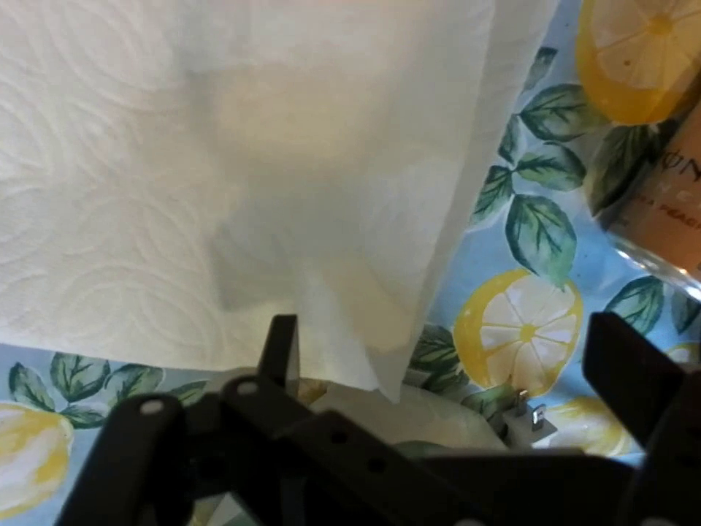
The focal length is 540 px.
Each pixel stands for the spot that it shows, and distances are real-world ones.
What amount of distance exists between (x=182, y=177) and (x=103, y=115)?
29mm

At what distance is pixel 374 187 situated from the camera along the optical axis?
0.547 ft

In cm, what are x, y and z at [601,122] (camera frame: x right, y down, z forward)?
(11.6, -6.5, 24.9)

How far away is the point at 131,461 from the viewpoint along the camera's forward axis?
91mm

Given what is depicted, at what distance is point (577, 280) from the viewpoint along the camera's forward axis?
280 mm

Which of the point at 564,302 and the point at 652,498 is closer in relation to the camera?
the point at 652,498

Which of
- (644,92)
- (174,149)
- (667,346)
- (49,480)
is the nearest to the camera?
(174,149)

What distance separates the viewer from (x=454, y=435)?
0.828ft

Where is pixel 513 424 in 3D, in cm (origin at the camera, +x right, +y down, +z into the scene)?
(9.2, 9.1, 30.3)

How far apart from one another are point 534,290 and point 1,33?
244 mm

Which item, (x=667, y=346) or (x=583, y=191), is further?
(x=667, y=346)

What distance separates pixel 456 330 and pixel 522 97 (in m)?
0.118

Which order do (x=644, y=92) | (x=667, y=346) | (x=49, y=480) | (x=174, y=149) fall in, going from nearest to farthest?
(x=174, y=149)
(x=644, y=92)
(x=49, y=480)
(x=667, y=346)

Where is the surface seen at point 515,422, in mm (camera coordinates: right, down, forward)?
(93, 90, 303)

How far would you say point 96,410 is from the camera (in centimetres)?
26.2

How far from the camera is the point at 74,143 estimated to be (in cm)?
16.5

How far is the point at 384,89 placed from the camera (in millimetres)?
157

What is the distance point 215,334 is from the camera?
182mm

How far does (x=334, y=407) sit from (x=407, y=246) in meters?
0.123

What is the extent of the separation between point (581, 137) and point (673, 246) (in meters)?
0.064

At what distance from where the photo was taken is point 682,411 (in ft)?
0.321

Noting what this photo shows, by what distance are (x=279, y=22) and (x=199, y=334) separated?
10.2 cm

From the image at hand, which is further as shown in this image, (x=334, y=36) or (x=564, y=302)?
(x=564, y=302)
